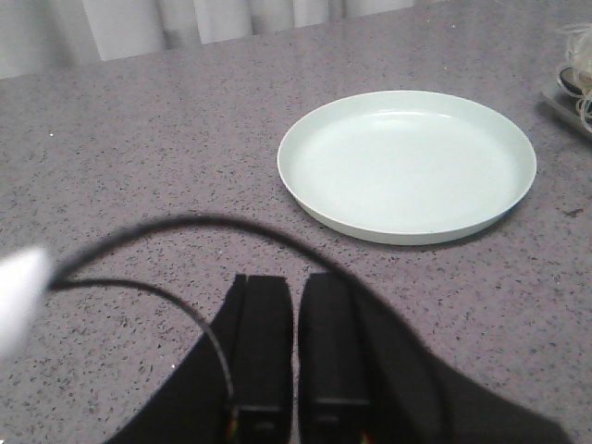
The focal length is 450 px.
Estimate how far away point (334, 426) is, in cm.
7.7
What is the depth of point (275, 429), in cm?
7.2
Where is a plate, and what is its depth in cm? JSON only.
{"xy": [389, 166], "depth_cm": 35.2}
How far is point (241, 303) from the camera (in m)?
0.098
